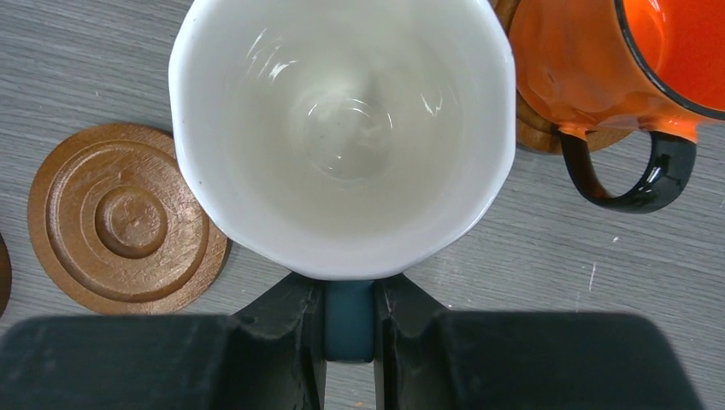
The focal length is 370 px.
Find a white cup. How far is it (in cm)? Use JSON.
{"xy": [343, 97], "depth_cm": 11.5}
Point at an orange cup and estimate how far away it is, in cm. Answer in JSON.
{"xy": [620, 59], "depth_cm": 11.4}
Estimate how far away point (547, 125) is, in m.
0.193
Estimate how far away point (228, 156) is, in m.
0.093
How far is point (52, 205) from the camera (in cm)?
19.9
